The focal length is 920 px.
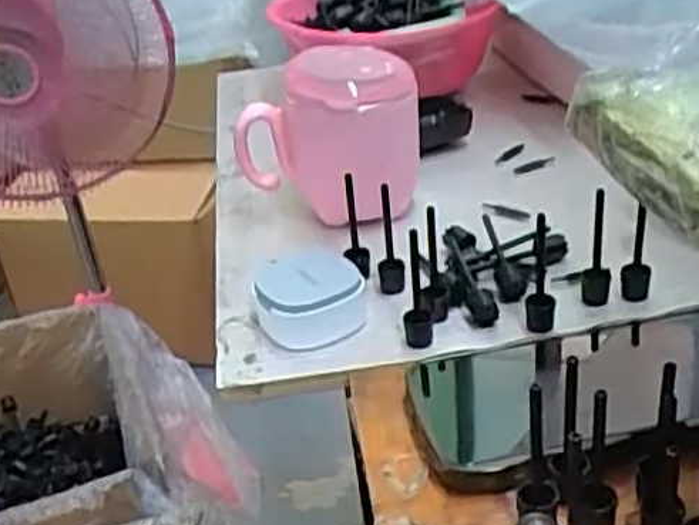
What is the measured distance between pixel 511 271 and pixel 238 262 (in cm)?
16.8

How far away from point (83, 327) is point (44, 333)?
4.6 cm

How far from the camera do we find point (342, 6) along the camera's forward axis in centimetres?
69.3

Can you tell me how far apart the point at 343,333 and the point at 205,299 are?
110.2 cm

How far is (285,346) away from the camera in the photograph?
46.2 cm

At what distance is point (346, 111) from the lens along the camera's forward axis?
51.3 cm

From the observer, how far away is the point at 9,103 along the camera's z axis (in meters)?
0.96

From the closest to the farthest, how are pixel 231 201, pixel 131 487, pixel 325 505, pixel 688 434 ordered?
pixel 688 434, pixel 231 201, pixel 131 487, pixel 325 505

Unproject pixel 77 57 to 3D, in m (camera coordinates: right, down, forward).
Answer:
(-0.311, -0.234, 1.058)

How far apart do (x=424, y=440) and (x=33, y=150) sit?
0.74 m

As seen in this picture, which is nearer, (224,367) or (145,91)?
(224,367)

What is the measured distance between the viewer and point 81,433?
1.07 m

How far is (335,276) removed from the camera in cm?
46.2

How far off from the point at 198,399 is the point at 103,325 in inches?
5.80

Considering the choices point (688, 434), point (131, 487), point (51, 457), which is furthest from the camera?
point (51, 457)

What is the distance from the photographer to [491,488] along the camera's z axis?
35.9 cm

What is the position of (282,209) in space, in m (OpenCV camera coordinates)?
(-0.043, -0.034, 0.597)

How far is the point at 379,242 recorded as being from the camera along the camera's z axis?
22.87 inches

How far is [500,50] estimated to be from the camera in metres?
0.76

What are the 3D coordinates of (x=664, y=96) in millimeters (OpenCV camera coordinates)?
(107, -57, 314)

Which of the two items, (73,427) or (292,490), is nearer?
(73,427)

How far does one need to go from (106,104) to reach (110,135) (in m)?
0.04

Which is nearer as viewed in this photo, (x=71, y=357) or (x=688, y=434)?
(x=688, y=434)
